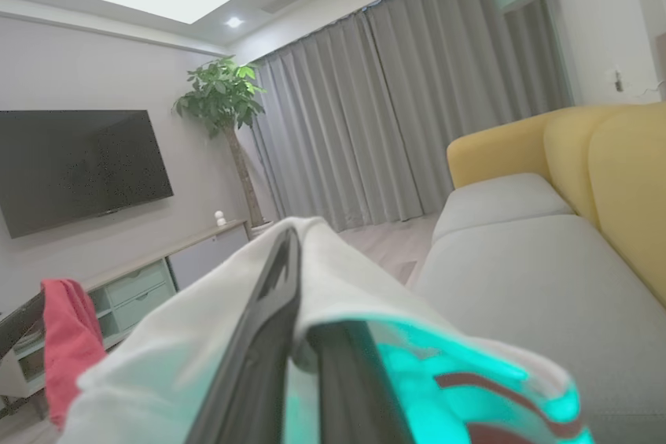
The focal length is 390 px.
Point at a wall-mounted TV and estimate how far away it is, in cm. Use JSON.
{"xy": [70, 164], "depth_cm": 249.4}
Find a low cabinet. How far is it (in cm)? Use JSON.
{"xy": [142, 286], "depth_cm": 242.0}
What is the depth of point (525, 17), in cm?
316.6
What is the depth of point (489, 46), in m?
3.312
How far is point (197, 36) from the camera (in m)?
3.950
